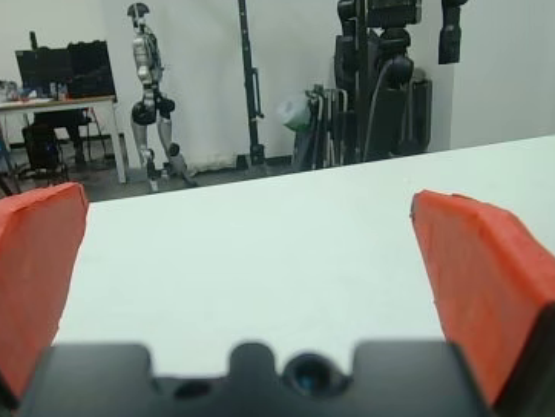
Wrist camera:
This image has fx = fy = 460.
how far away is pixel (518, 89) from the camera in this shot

228 cm

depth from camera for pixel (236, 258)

41 cm

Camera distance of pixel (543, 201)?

49 cm

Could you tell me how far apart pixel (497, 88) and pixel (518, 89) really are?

11 cm

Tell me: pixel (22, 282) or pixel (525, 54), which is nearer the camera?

pixel (22, 282)

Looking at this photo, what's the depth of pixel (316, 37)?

299 cm

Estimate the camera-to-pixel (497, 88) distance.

227 cm

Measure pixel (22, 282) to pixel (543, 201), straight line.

51 cm

